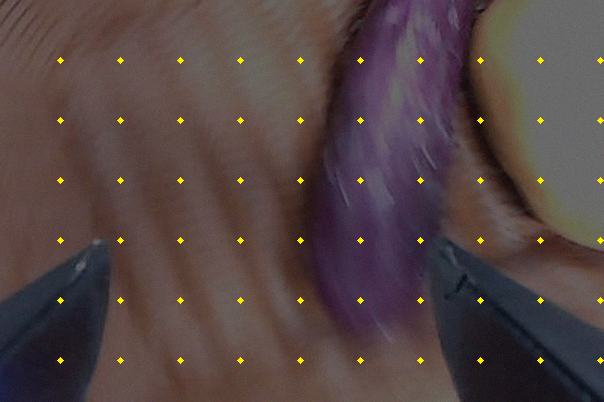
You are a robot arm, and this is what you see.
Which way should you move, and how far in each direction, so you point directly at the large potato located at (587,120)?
Right 0.091 m, then up 0.001 m.
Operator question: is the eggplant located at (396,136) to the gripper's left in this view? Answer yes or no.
No.
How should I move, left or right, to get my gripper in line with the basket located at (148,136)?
Left.
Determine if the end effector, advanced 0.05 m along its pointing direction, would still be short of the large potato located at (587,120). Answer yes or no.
Yes.
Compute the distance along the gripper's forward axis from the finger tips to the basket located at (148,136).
Around 0.100 m.
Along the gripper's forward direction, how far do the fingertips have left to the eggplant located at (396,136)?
Around 0.078 m.
